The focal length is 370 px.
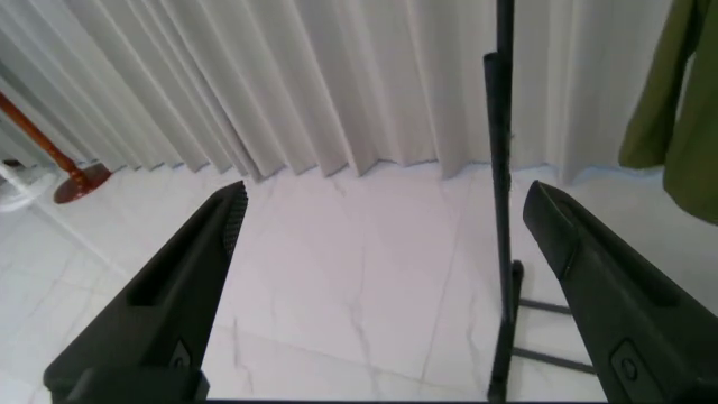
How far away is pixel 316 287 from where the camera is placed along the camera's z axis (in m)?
1.250

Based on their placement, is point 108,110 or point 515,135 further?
point 108,110

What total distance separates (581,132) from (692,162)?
25.74 inches

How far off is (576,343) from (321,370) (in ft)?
2.193

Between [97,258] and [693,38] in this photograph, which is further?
[97,258]

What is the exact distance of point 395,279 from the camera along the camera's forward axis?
118.3 centimetres

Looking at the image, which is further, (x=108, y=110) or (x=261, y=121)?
(x=108, y=110)

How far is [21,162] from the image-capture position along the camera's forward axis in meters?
2.735

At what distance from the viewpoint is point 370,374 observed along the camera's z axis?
979 millimetres

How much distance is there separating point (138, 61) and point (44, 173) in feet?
6.004

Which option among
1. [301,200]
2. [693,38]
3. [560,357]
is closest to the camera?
[693,38]

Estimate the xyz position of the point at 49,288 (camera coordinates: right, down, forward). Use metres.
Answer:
(-1.403, 0.391, 1.653)

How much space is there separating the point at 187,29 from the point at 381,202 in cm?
98.8

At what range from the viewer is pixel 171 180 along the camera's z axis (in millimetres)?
2092

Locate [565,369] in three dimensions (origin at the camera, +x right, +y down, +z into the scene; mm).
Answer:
(505, 400, 870)

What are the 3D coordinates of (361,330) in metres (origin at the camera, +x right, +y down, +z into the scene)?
(0.017, 0.379, 1.086)

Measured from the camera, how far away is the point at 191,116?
69.58 inches

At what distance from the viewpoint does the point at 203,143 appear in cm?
185.1

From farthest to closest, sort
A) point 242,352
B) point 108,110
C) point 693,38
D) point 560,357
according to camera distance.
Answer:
point 108,110, point 242,352, point 560,357, point 693,38

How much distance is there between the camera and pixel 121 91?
72.83 inches

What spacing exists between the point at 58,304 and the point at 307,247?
1127mm

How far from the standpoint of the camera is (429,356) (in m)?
0.975

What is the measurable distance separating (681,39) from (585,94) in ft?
2.034
